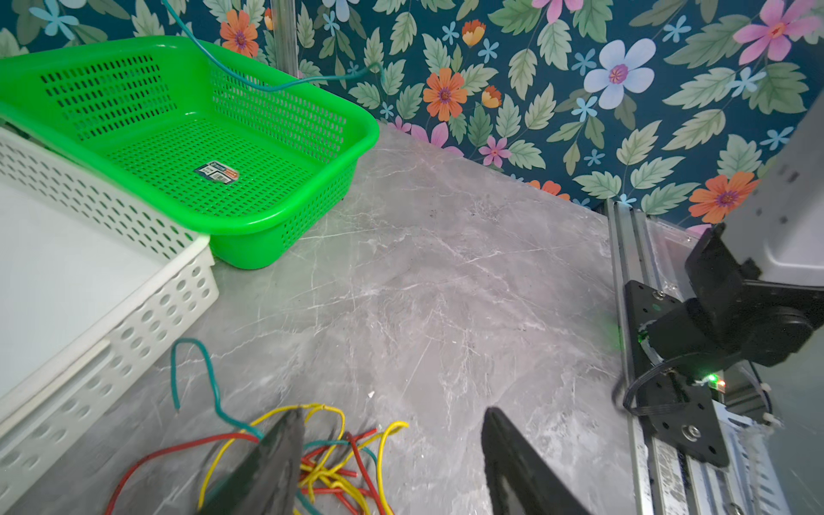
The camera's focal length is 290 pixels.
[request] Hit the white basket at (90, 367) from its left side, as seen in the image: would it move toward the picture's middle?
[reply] yes
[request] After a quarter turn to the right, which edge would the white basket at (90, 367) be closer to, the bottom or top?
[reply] top
